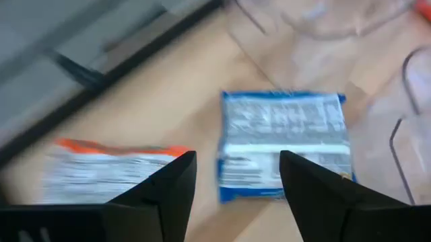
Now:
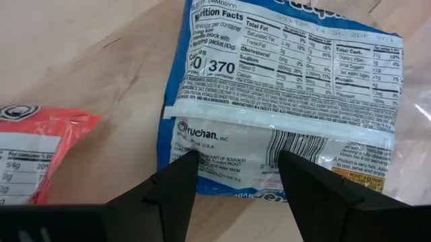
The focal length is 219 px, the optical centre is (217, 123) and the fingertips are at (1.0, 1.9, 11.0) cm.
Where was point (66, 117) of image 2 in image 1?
[178, 149]
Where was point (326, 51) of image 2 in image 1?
[296, 110]
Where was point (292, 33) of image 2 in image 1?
[275, 106]
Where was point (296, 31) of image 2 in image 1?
[277, 105]
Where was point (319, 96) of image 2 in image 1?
[296, 133]
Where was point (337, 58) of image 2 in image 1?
[303, 112]
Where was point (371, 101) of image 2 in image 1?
[326, 130]
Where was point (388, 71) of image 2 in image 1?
[333, 113]
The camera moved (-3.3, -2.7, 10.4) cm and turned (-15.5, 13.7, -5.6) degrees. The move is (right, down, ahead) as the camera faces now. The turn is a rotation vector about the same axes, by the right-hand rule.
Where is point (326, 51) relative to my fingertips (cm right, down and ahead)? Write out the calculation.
Match in image 1: (296, 110)
Lens distortion: small
Corrected for the turn = (296, 110) rotated by (15.5, -13.7, 5.6) degrees = (246, 56)
Parallax in x = 246 - 326 = -80 px
Pixels from centre = 246 - 217 = 29 px
Depth = (focal length * move right - pixels from centre * move ahead) / parallax = (219 * (-3.3) - 29 * 10.4) / (-80) = (-722.7 - 301.6) / (-80) = -1024.3 / (-80) = 12.8 cm
Right of the camera = (x - centre x) * depth / focal length = (326 - 217) * 12.8 / 219 = 6.4 cm
Down from the camera = (y - centre y) * depth / focal length = (51 - 123) * 12.8 / 219 = -4.2 cm
From the fingertips = (right, down, depth) - fingertips = (6.4, -4.2, 12.8) - (1.0, 1.9, 11.0) = (5.4, -6.1, 1.8) cm
Is that point where the fingertips would close? no
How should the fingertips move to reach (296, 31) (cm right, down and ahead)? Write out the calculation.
Match in image 1: (277, 105)
Lens distortion: small
Corrected for the turn = (277, 105) rotated by (15.5, -13.7, 5.6) degrees = (229, 48)
Parallax in x = 229 - 296 = -67 px
Pixels from centre = 229 - 217 = 12 px
Depth = (focal length * move right - pixels from centre * move ahead) / parallax = (219 * (-3.3) - 12 * 10.4) / (-67) = (-722.7 - 124.8) / (-67) = -847.5 / (-67) = 12.6 cm
Right of the camera = (x - centre x) * depth / focal length = (296 - 217) * 12.6 / 219 = 4.5 cm
Down from the camera = (y - centre y) * depth / focal length = (31 - 123) * 12.6 / 219 = -5.3 cm
From the fingertips = (right, down, depth) - fingertips = (4.5, -5.3, 12.6) - (1.0, 1.9, 11.0) = (3.5, -7.2, 1.6) cm
Is that point where the fingertips would close? no
